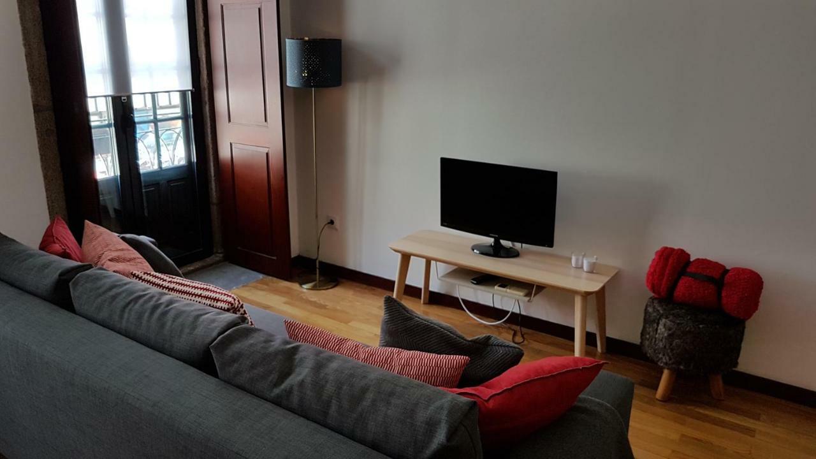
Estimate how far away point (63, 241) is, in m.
2.330
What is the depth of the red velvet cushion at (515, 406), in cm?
141.7
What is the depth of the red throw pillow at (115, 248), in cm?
233.0
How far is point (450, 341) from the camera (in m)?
1.652
